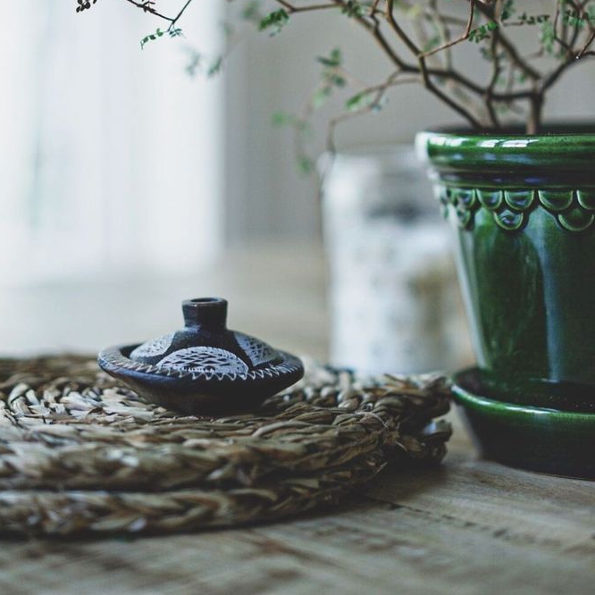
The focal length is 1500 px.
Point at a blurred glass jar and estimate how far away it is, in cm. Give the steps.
Position in the image: (390, 266)
Endpoints: (367, 155), (410, 372)
Size in the image = √((410 − 367)² + (372 − 155)²) = 221 px
Actual size ≈ 15.9 cm
Depth = focal length × actual size / size in the image = 1500 × 15.9 / 221 = 107.9 cm
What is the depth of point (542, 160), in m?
0.68
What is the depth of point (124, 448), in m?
0.63
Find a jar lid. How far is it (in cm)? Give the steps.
Position in the image: (204, 365)
Endpoints: (98, 362), (302, 367)
Size in the image = √((302 − 98)² + (367 − 362)²) = 204 px
Actual size ≈ 9.1 cm
Depth = focal length × actual size / size in the image = 1500 × 9.1 / 204 = 66.9 cm
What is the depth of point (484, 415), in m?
0.73
